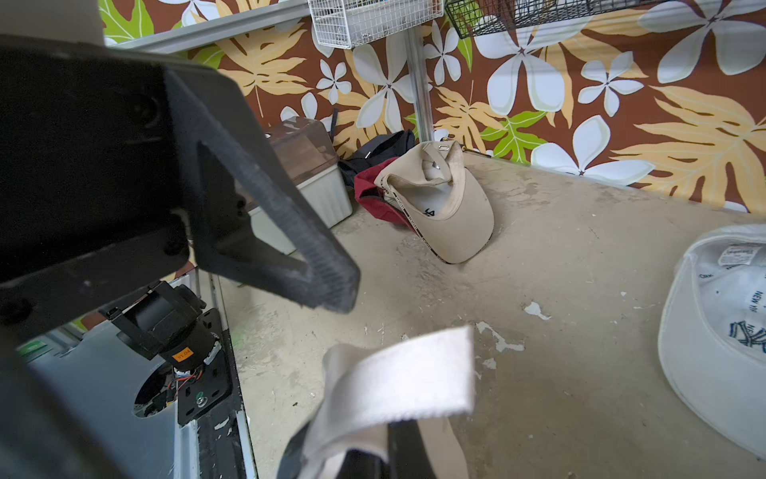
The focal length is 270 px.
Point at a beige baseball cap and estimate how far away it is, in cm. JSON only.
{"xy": [432, 187], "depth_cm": 50.6}
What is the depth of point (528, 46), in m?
0.552
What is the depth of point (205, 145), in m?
0.078
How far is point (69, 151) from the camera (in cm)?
6.8
